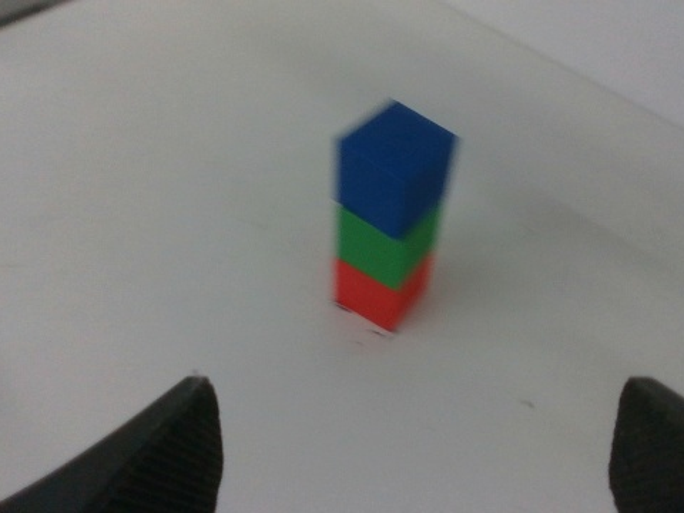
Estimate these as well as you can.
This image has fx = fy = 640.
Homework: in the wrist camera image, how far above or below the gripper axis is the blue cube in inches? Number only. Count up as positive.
0.2

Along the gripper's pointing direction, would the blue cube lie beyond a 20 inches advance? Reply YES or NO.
NO.

